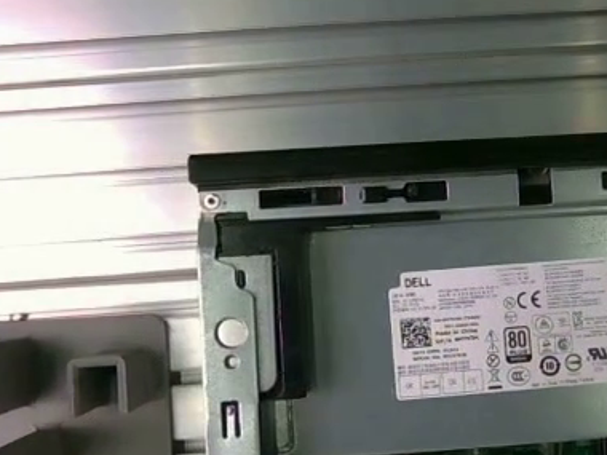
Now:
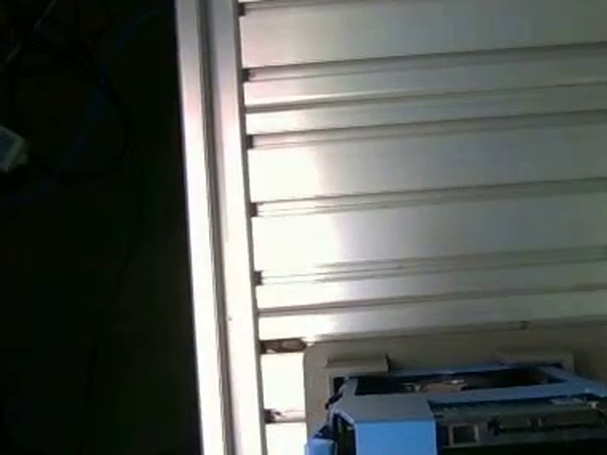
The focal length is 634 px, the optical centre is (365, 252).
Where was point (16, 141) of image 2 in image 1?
out of view
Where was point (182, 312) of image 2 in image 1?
hidden
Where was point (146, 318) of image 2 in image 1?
out of view
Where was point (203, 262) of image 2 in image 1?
out of view
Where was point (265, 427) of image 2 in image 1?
out of view
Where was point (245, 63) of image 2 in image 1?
out of view
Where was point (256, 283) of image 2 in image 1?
out of view
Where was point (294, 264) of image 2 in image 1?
out of view
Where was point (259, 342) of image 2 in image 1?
out of view
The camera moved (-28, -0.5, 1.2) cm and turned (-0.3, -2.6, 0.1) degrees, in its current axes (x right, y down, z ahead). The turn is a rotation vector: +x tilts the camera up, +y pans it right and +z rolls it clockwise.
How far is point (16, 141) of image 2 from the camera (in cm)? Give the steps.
Same point in image 1: out of view, so can't triangulate
Depth: about 119.1 cm
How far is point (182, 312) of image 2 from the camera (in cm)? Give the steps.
Same point in image 1: hidden, so can't triangulate
Depth: about 119.0 cm
